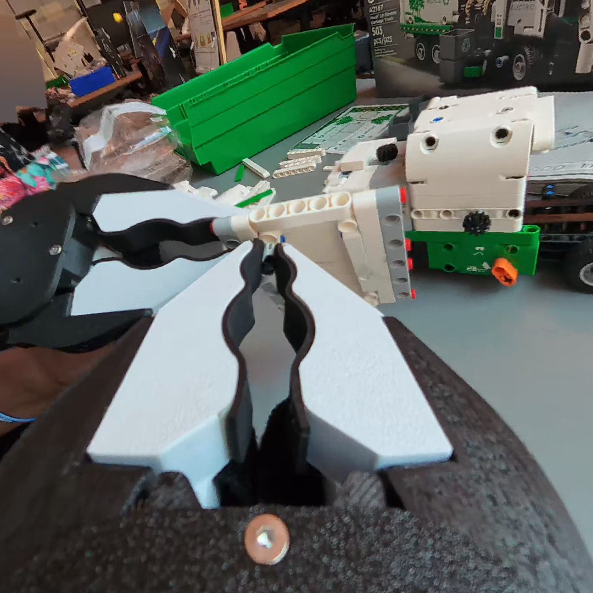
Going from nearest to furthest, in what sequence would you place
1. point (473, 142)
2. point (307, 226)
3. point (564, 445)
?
1. point (307, 226)
2. point (564, 445)
3. point (473, 142)

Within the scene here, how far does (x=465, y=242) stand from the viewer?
22.2cm

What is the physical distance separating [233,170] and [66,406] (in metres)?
0.497

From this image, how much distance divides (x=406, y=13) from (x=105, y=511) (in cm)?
58.1

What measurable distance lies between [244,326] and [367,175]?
165mm

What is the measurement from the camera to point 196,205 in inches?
6.55

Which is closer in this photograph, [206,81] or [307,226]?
[307,226]

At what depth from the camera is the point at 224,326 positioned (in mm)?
91

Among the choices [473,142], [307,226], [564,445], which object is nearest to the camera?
[307,226]

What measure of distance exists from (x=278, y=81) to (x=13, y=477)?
21.64 inches

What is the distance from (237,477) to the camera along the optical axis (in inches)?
7.10

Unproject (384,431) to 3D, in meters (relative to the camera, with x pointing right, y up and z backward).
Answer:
(0.016, -0.024, -0.070)

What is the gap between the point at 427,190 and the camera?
0.209 meters

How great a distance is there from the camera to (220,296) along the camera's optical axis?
0.331 feet

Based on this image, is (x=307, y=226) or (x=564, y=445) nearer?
(x=307, y=226)

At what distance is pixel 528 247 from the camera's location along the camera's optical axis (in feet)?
0.685

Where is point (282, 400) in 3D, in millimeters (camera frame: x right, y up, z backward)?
(-9, -60, -218)

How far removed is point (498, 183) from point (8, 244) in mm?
246

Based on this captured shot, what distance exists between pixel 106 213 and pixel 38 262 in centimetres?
3.9

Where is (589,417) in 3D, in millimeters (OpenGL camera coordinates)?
(126, -52, -171)

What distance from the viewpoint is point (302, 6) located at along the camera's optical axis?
3048mm

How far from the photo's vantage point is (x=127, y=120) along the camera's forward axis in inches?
20.46
